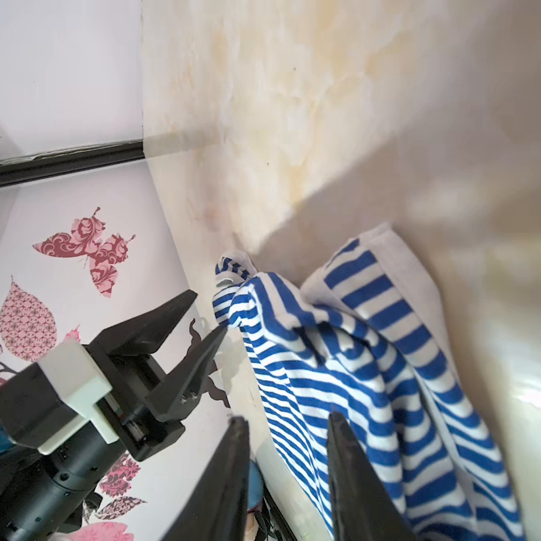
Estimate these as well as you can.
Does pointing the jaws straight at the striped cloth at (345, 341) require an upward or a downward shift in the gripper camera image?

In the picture, up.

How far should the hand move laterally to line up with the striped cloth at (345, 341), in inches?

Looks like 0.8 inches to the right.

